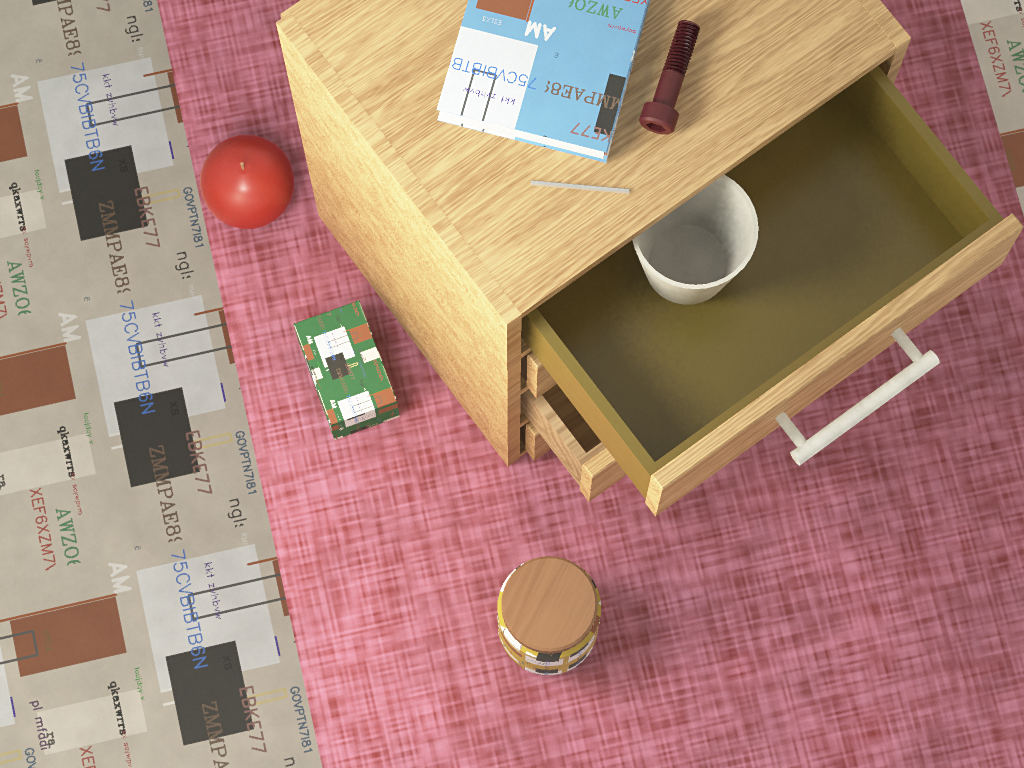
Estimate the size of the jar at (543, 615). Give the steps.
Actual size ~ 7.8 cm
Edge pixels: (497, 615), (600, 615)
Apparent size = 600 - 497 = 103 px
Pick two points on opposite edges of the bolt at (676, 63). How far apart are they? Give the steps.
Actual size ~ 7.9 cm
Edge pixels: (654, 132), (691, 21)
Apparent size = sqrt((691 - 654)**2 + (132 - 21)**2) = 117 px
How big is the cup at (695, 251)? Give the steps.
Actual size ~ 8.6 cm
Edge pixels: (651, 283), (754, 209)
Apparent size = sqrt((754 - 651)**2 + (283 - 209)**2) = 127 px
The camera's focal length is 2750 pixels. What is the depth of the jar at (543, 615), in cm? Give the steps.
Distance = focal length * actual size / apparent size = 2750 * 7.8 / 103 = 208.3 cm
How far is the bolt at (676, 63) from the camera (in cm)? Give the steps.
Distance = focal length * actual size / apparent size = 2750 * 7.9 / 117 = 185.7 cm
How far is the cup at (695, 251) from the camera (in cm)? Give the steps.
Distance = focal length * actual size / apparent size = 2750 * 8.6 / 127 = 186.2 cm
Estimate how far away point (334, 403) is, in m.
2.19
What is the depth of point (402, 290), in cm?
213.0
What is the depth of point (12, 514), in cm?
296.6
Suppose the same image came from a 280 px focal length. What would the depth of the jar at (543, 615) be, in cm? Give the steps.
Distance = focal length * actual size / apparent size = 280 * 7.8 / 103 = 21.2 cm
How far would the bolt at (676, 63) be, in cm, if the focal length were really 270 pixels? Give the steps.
Distance = focal length * actual size / apparent size = 270 * 7.9 / 117 = 18.2 cm
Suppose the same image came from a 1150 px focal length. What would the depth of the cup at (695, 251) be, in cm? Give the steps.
Distance = focal length * actual size / apparent size = 1150 * 8.6 / 127 = 77.9 cm
